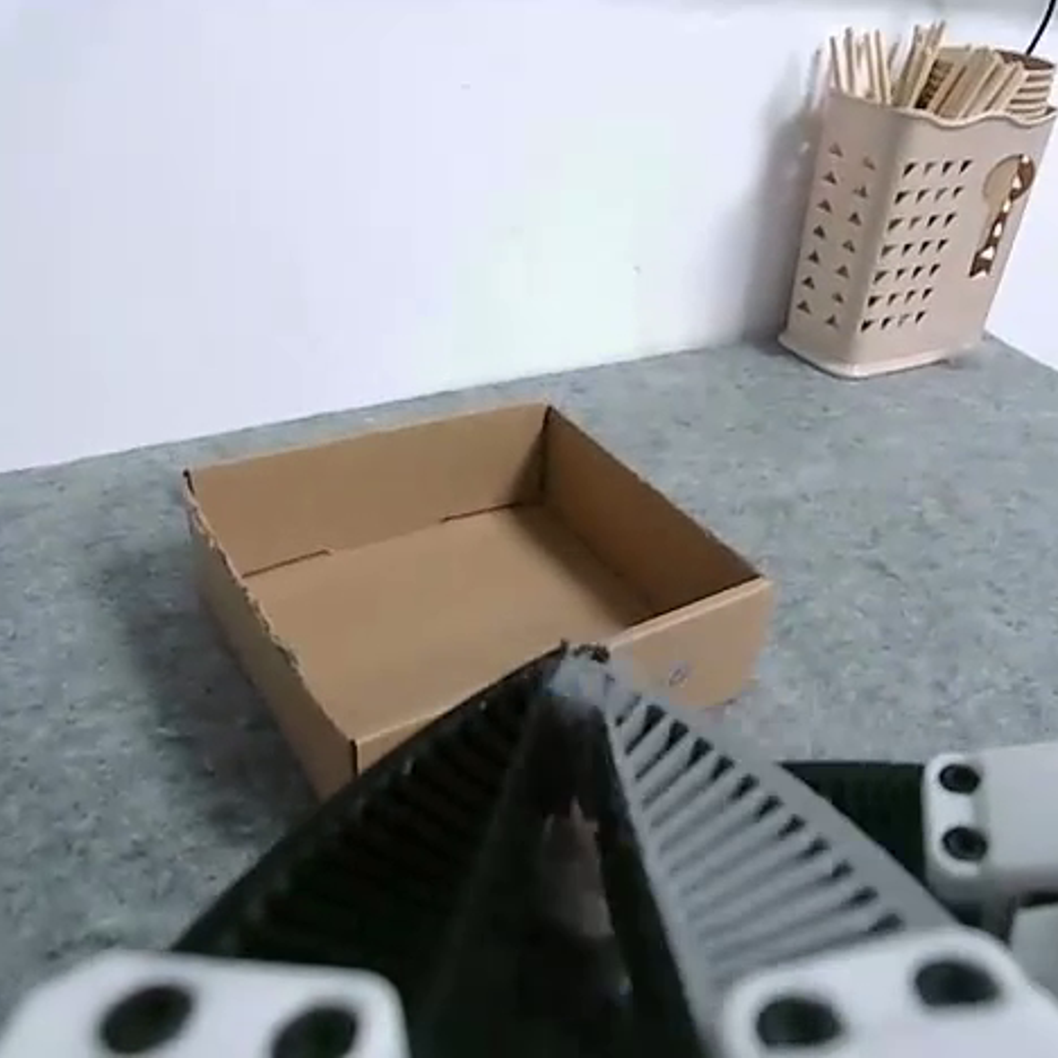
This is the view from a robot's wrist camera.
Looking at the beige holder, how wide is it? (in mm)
129
